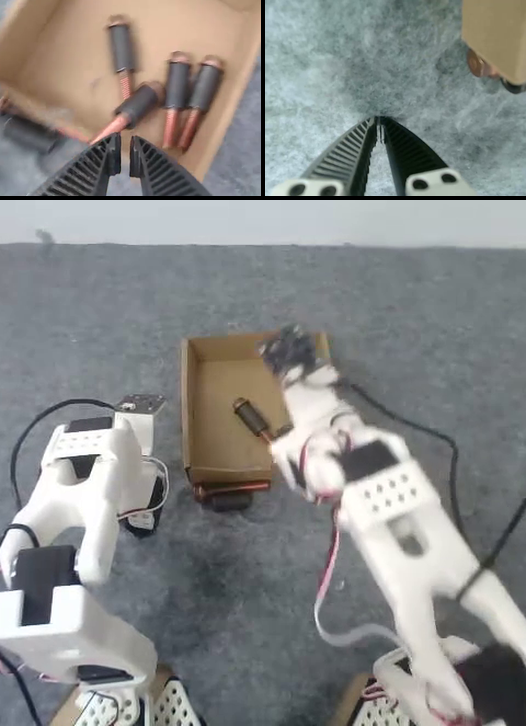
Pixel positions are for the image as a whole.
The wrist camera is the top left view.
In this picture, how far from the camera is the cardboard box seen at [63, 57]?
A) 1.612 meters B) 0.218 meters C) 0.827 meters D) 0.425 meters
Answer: B
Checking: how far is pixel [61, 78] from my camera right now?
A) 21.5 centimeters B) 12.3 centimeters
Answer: A
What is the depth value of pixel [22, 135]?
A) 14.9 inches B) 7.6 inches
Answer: B
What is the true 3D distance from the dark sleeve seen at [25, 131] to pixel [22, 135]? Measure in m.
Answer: 0.004 meters.
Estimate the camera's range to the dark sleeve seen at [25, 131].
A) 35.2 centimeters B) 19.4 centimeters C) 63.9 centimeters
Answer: B
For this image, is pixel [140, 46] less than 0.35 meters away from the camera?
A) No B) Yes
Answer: B
